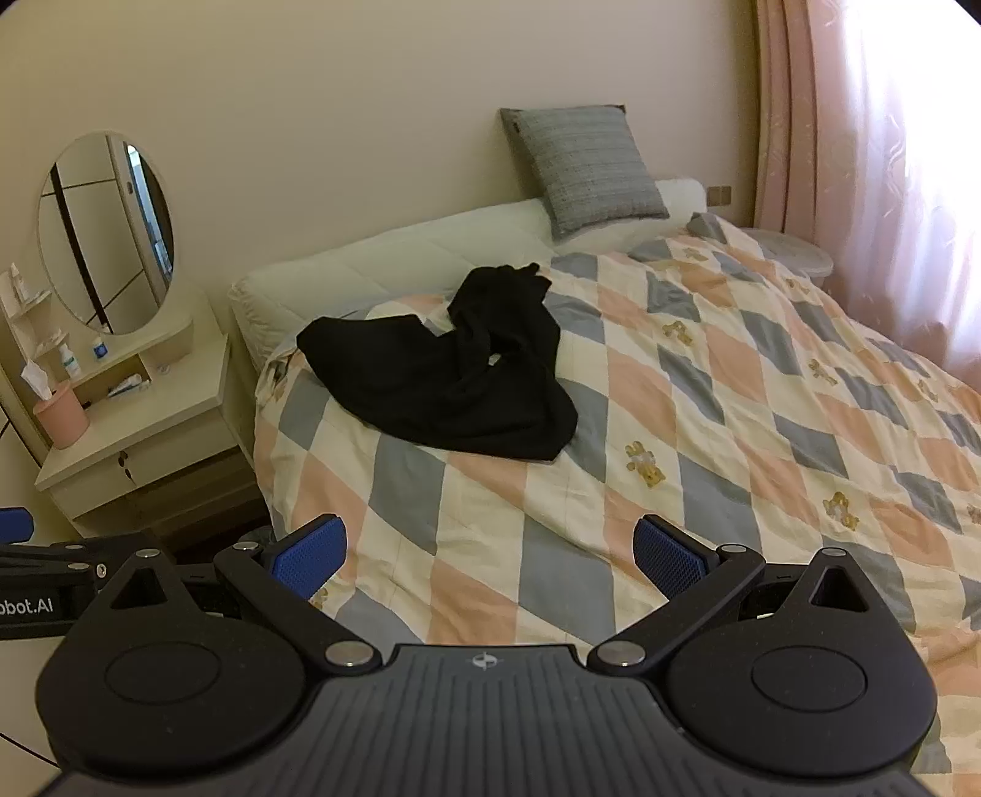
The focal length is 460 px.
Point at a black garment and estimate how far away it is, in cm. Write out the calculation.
Position in the image: (434, 391)
Edges: (337, 400), (556, 355)
Apparent size = sqrt((556 - 337)**2 + (400 - 355)**2) = 224 px
True size ~ 38.5 cm
Distance from the camera = focal length * true size / apparent size = 460 * 38.5 / 224 = 79.1 cm
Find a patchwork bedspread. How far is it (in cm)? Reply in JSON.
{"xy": [744, 413], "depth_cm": 73.4}
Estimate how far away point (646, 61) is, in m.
1.122
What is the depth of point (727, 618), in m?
0.070
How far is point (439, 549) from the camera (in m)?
0.602
